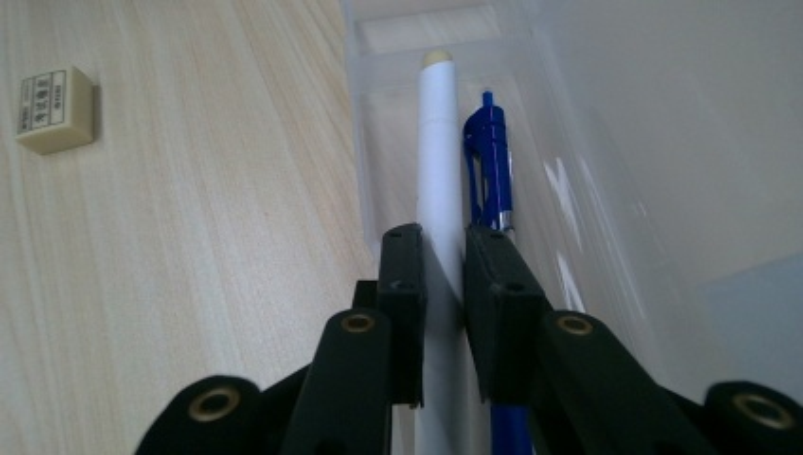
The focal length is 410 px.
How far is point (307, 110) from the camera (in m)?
0.171
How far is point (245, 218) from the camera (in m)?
0.154
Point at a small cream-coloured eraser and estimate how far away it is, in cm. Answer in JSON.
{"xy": [53, 124], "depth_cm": 15.9}
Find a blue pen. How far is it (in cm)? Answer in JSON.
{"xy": [483, 131], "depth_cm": 15.0}
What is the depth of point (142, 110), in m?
0.176
